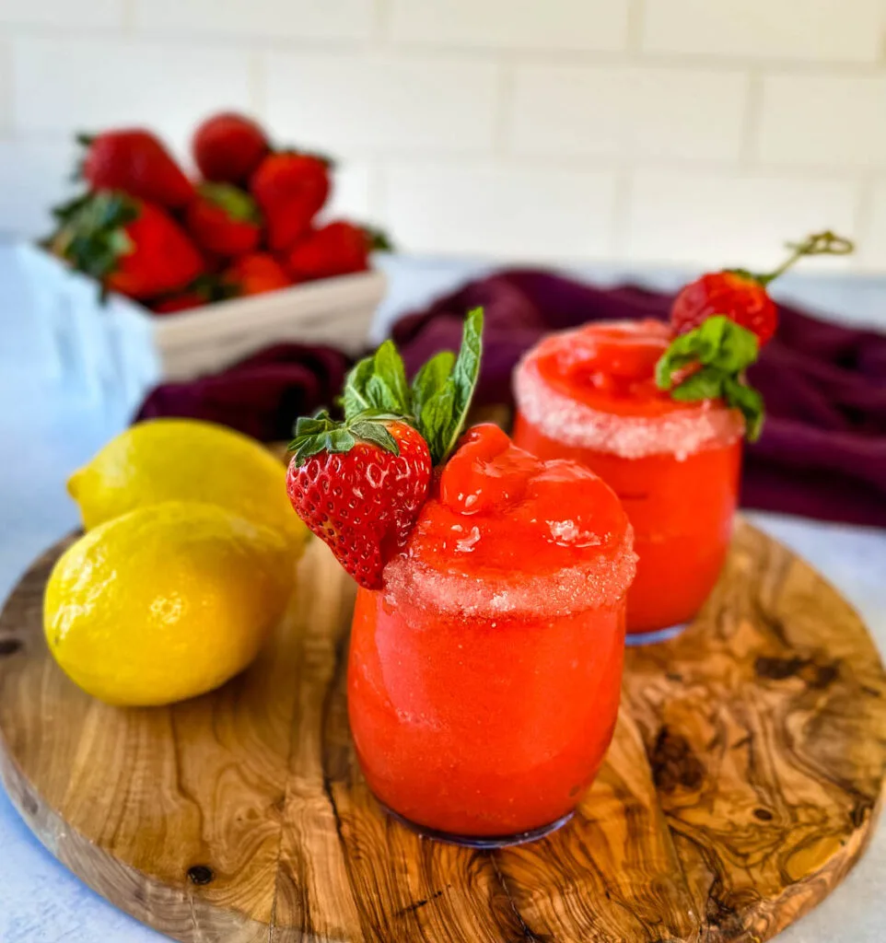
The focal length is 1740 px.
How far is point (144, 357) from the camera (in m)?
0.736
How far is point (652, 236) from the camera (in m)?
1.042
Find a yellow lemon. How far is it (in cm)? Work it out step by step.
Location: (166, 601)
Endpoints: (49, 645), (293, 554)
Span in the image = √((293 − 49)² + (645 − 554)²) = 260 px
True span ≈ 7.8 cm
Depth = focal length × true span / span in the image = 1740 × 7.8 / 260 = 52.2 cm
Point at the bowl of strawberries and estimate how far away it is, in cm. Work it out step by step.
Location: (197, 260)
Endpoints: (30, 282), (381, 234)
Span in the image = √((381 − 30)² + (282 − 234)²) = 354 px
True span ≈ 15.8 cm
Depth = focal length × true span / span in the image = 1740 × 15.8 / 354 = 77.7 cm
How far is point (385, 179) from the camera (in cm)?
102.3
